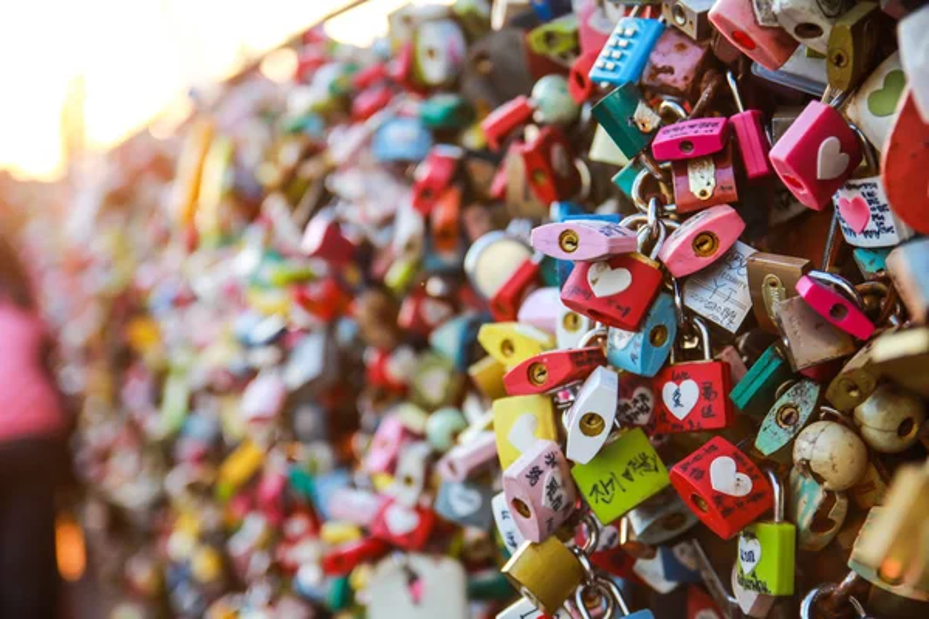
<question>I'd like the distance from the camera to the blue padlock at column 644, row 341.</question>
<answer>Roughly 71.5 cm</answer>
<question>Report the depth value at the point at column 621, row 268.</question>
<answer>Roughly 70.6 cm</answer>
<question>Quick one: depth of the red padlock at column 692, row 393?</question>
<answer>Roughly 70.8 cm</answer>
<question>Farther one, the point at column 428, row 67 or the green padlock at column 768, row 551?</question>
<answer>The point at column 428, row 67</answer>
<question>What's the camera depth reading for the pink padlock at column 816, row 155?</question>
<answer>Roughly 65.0 cm</answer>
<question>Compare the point at column 531, row 203 with the point at column 685, row 341: which one is closer to the camera?</question>
<answer>The point at column 685, row 341</answer>
<question>How far is the blue padlock at column 644, row 341 to the point at column 685, row 341?</question>
<answer>Roughly 3.3 cm</answer>
